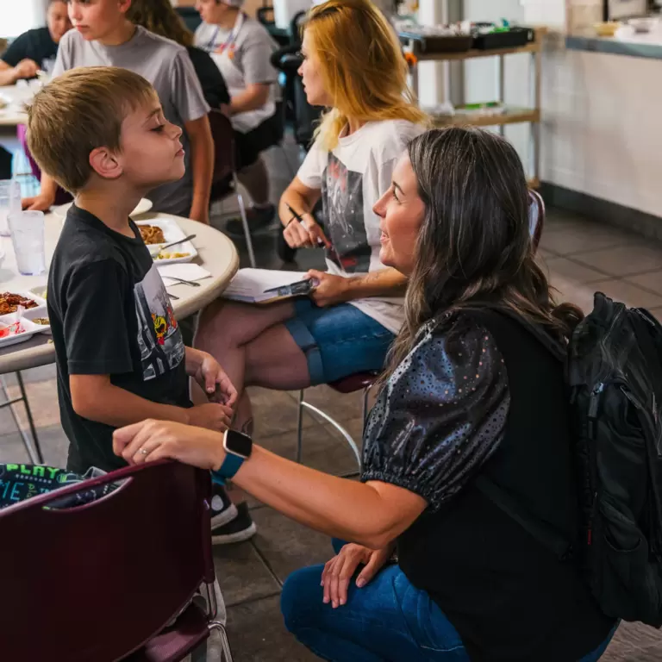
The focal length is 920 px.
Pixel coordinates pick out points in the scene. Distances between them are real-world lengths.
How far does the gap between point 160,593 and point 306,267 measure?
3441 millimetres

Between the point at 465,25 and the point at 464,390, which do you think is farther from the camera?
the point at 465,25

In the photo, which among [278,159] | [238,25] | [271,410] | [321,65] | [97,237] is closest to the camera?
[97,237]

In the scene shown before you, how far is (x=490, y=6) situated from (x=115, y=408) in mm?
5372

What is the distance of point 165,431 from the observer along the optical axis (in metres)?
1.15

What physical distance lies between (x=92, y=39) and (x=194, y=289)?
1354 mm

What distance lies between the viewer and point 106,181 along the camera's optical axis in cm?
159

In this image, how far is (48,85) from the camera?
1.60 meters

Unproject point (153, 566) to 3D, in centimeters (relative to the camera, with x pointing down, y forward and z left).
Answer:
(30, 118, 23)

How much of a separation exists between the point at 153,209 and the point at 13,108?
132 cm

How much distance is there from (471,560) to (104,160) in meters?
0.90

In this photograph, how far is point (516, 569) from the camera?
1.23 meters

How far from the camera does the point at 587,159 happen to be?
5.14 metres

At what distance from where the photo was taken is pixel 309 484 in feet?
3.89

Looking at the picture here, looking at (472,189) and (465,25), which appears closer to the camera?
(472,189)

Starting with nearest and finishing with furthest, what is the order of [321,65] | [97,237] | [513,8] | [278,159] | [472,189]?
[472,189] < [97,237] < [321,65] < [513,8] < [278,159]

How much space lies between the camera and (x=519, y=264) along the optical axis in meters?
1.30

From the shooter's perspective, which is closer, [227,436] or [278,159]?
[227,436]

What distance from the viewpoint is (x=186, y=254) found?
7.14ft

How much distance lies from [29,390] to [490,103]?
10.8 feet

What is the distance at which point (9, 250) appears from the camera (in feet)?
7.55

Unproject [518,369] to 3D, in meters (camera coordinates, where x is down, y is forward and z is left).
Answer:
(0.05, 1.18, -0.24)

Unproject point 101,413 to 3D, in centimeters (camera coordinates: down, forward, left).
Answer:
(13, 151, 38)
